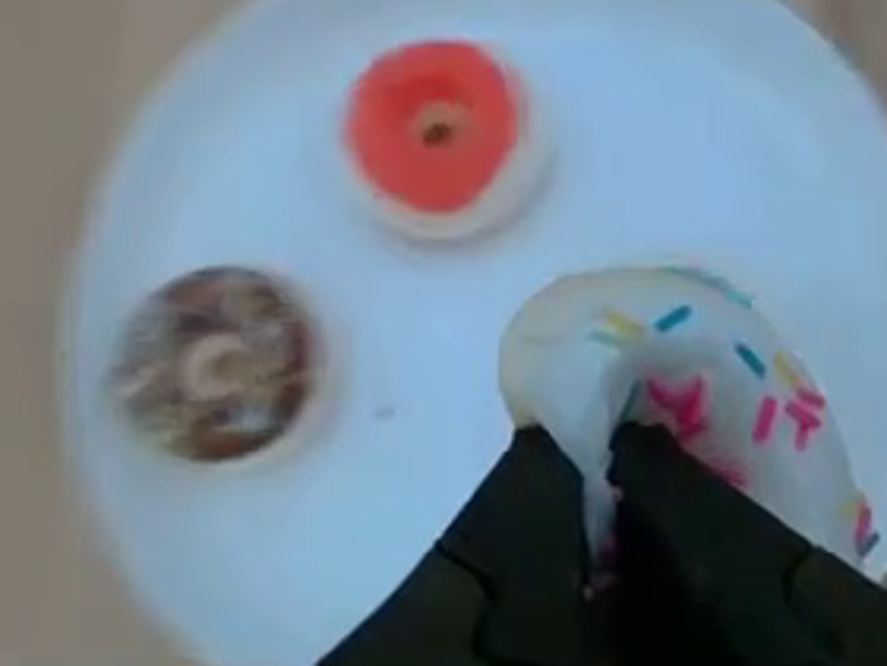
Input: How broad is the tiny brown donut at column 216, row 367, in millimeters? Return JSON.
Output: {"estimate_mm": 46}
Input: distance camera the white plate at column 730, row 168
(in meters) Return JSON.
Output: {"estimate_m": 0.256}
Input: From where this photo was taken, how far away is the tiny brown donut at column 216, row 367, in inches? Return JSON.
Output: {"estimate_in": 9.3}
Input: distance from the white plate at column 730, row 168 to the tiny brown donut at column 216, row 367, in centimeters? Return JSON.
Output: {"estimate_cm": 13.4}
